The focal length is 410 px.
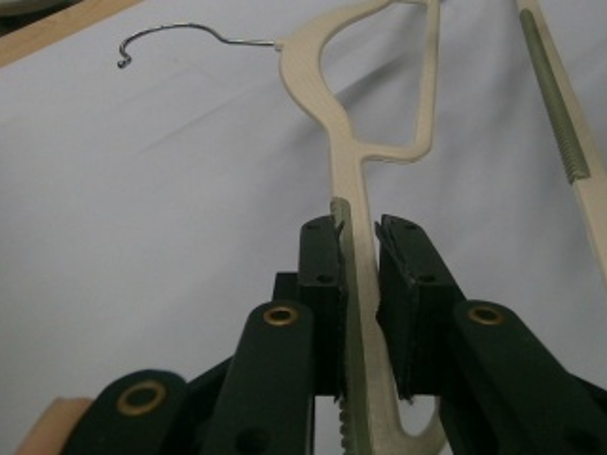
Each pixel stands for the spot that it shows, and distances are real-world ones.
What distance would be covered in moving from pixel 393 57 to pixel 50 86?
248 mm

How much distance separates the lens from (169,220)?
22.3cm

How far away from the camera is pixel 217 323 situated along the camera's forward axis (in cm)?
18.8

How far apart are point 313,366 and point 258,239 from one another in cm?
14.5

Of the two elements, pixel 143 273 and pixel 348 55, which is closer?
pixel 143 273

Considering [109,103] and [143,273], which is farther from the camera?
[109,103]

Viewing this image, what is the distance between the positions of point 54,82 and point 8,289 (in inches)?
6.71

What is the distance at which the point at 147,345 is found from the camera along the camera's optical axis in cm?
18.7

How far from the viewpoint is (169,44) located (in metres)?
0.31

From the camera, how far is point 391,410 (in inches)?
3.03

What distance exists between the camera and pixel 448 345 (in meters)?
0.07

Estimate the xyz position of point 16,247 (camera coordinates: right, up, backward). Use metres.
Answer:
(-0.158, -0.011, -0.229)

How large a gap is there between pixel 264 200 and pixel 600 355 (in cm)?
16.5

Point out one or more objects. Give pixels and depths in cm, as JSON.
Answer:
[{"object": "hook", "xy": [186, 25], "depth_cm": 32.3}]

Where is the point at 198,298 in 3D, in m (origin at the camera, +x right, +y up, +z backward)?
(-0.050, -0.034, -0.196)

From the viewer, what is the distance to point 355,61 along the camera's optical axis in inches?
10.65

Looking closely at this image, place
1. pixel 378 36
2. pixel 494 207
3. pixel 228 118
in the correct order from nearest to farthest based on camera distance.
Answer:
pixel 494 207 < pixel 228 118 < pixel 378 36

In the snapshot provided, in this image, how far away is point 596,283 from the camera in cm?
17.1
